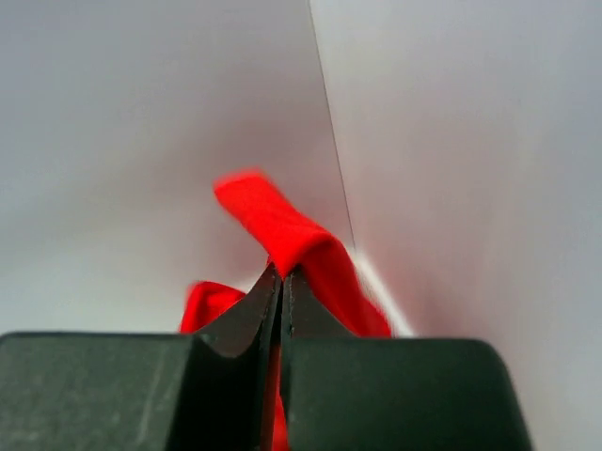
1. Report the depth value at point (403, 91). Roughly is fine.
It's about 23 cm away.
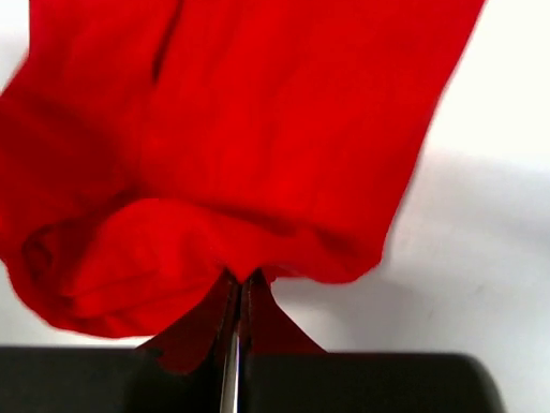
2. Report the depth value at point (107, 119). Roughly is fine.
It's about 23 cm away.
